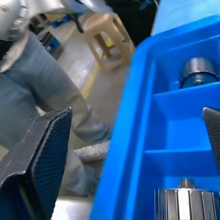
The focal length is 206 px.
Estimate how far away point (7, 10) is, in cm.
17.3
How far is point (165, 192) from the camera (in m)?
0.11
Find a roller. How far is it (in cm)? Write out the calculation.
Location: (199, 71)
Opposite edges: (182, 74), (213, 68)
Span in the image = sqrt((213 - 182)^2 + (74 - 68)^2) = 32 px
Physical span ≈ 2.4 cm
Depth = focal length * physical span / span in the image = 206 * 2.4 / 32 = 15.4 cm
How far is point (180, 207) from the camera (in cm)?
10.4
